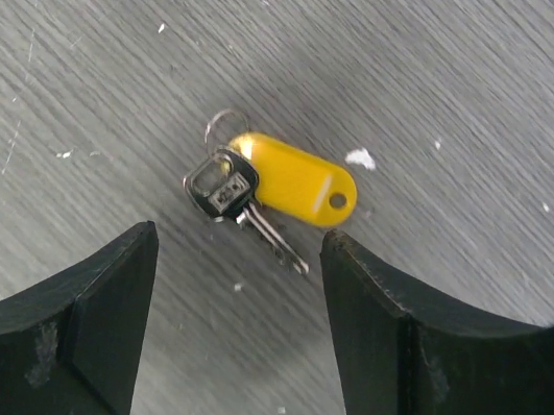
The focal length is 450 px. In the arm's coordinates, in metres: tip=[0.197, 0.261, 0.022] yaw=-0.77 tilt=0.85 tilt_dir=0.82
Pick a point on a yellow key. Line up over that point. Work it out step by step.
Yellow key: pixel (308, 188)
Where the gripper would land: (237, 233)
Error right in the picture ≈ 0.024 m
Error up in the picture ≈ 0.017 m
Picture right, in the arm's axes = (cos(yaw), sin(yaw)) = (cos(-0.77), sin(-0.77)) = (0.718, -0.696)
Picture up, in the arm's axes = (-sin(yaw), cos(yaw)) = (0.696, 0.718)
Move = error right · picture right + error up · picture up = 0.024 · (0.718, -0.696) + 0.017 · (0.696, 0.718) = (0.029, -0.004) m
Goal = tip + move = (0.197, 0.261) + (0.029, -0.004) = (0.226, 0.257) m
Length of the move = √(0.029² + (-0.004)²) = 0.029 m
Lined up already (within 0.02 m)? 0.029 ≥ 0.02, so no
